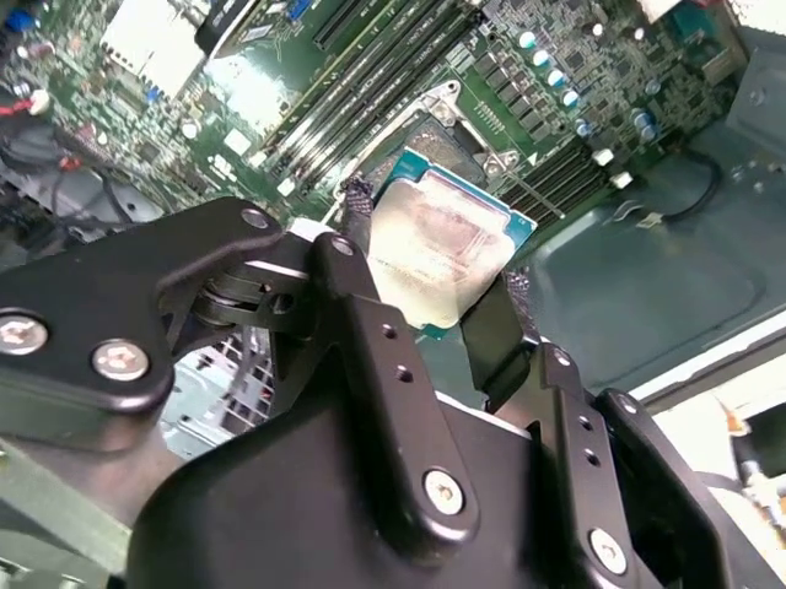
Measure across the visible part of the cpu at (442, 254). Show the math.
True span ≈ 4.2 cm
Edge pixels: (371, 212), (490, 283)
Apparent span = √((490 − 371)² + (283 − 212)²) = 139 px
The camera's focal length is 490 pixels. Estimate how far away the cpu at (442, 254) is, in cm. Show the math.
Distance = focal length × true span / apparent span = 490 × 4.2 / 139 = 14.8 cm
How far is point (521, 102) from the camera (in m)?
0.272
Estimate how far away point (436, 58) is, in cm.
26.4
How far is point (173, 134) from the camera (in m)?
0.296
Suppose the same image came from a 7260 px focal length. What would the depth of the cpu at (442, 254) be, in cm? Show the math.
Distance = focal length × true span / apparent span = 7260 × 4.2 / 139 = 219.4 cm
